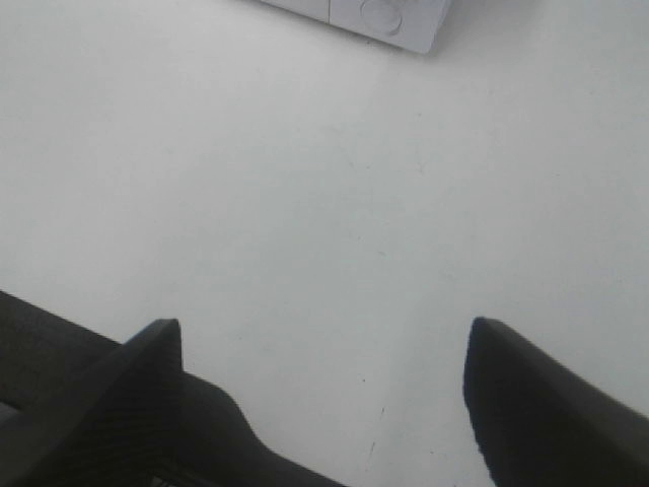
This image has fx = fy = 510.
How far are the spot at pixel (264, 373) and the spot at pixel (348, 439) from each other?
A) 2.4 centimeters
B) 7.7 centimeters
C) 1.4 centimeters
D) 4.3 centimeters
B
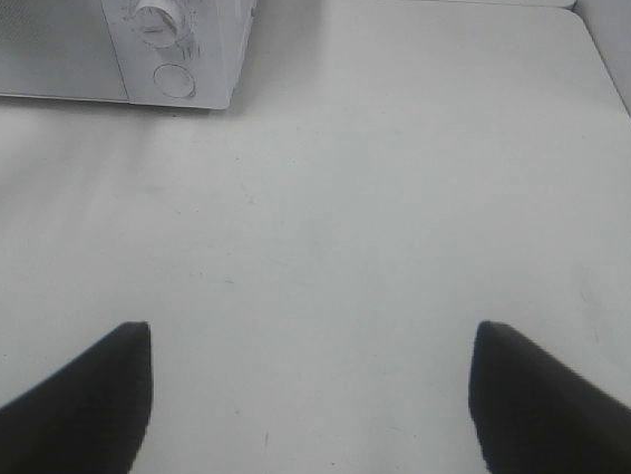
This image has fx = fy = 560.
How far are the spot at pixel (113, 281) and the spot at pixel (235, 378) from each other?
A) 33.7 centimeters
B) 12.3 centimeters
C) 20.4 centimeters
B
